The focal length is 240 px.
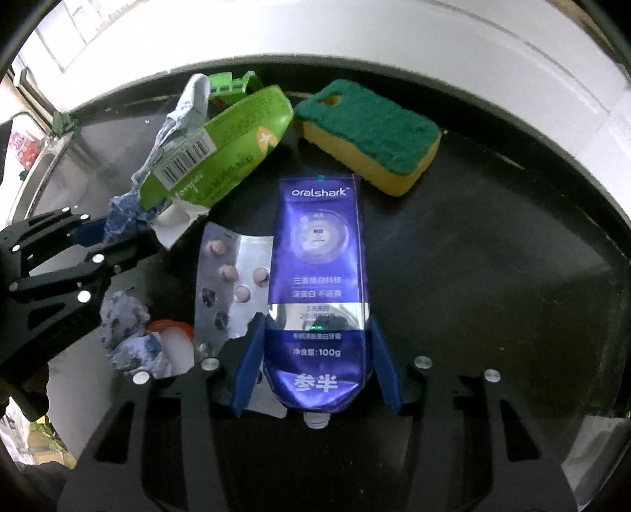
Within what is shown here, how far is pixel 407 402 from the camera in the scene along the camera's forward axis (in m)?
0.061

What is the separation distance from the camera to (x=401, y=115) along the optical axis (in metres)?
0.138

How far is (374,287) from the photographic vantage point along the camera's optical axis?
13.6 cm

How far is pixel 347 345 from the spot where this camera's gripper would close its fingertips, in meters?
0.030

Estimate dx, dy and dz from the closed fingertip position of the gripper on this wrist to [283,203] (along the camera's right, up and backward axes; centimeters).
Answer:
(-2.0, 6.8, -0.4)

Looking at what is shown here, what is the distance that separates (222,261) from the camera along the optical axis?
0.455 ft

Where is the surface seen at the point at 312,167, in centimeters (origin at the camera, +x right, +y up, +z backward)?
(-0.3, 6.5, -16.3)

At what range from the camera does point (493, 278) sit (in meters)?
0.129

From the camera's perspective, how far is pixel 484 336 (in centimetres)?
11.9

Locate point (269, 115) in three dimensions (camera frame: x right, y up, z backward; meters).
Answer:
(-0.031, 0.094, -0.135)

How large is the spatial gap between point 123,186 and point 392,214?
0.259 m

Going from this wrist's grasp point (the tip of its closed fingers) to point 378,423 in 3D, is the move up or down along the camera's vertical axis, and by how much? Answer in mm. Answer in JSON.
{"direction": "down", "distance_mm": 56}

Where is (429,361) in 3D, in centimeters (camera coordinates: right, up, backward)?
(3.9, -3.5, -7.3)

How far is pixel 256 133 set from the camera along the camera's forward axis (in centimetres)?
13.6

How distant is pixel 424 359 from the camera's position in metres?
0.074

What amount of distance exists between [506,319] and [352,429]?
0.389ft

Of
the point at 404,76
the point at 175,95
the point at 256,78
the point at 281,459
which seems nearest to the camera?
the point at 281,459

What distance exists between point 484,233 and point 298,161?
143 mm

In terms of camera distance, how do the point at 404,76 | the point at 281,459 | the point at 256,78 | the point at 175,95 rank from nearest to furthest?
the point at 281,459
the point at 404,76
the point at 256,78
the point at 175,95

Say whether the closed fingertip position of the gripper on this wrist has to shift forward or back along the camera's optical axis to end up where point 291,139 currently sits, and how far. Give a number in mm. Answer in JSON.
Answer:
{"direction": "forward", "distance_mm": 45}

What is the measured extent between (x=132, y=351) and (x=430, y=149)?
0.722 ft

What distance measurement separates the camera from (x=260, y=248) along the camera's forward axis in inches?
5.77

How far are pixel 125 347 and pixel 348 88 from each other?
0.232 meters

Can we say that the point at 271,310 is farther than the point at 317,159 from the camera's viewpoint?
No

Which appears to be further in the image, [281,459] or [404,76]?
[404,76]

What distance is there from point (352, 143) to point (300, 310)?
0.104 meters
